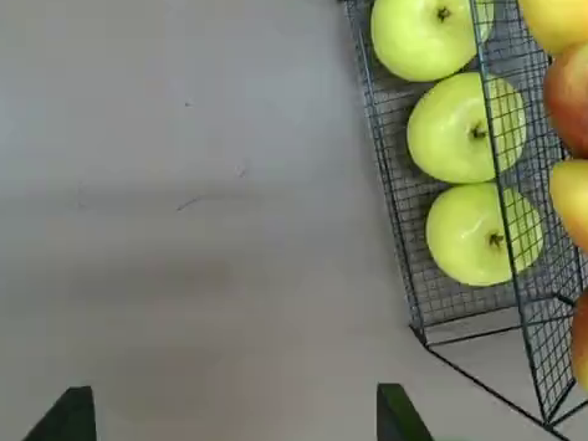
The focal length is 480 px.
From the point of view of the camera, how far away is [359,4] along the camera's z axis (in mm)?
526

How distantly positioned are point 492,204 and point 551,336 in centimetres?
21.0

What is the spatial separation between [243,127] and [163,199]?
0.126m

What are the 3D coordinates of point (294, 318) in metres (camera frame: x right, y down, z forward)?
(-0.001, 0.119, 0.587)

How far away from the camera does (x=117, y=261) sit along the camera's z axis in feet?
1.864

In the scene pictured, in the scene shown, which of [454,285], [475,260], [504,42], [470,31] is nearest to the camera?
[470,31]

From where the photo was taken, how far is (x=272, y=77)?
0.538m

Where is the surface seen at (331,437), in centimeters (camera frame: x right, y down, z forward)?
(4.7, 27.7, 61.4)

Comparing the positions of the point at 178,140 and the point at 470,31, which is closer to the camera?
the point at 470,31

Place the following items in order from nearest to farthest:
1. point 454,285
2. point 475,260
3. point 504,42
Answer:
point 475,260 → point 504,42 → point 454,285

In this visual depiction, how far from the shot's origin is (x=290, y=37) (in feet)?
1.745

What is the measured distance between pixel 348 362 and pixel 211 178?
0.918 feet

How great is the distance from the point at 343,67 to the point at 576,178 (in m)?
0.269

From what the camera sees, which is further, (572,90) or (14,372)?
(14,372)

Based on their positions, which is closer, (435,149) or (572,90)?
(572,90)

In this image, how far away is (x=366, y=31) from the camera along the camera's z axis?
531 millimetres

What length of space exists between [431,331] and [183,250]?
1.031 feet

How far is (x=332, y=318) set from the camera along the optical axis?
588 millimetres

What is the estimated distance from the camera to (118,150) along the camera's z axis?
546 mm

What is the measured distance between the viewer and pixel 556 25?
0.343 meters

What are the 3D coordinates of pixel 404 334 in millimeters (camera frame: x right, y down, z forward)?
(134, 139, 594)

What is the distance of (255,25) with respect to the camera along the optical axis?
1.733ft

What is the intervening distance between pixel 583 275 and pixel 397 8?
0.374m
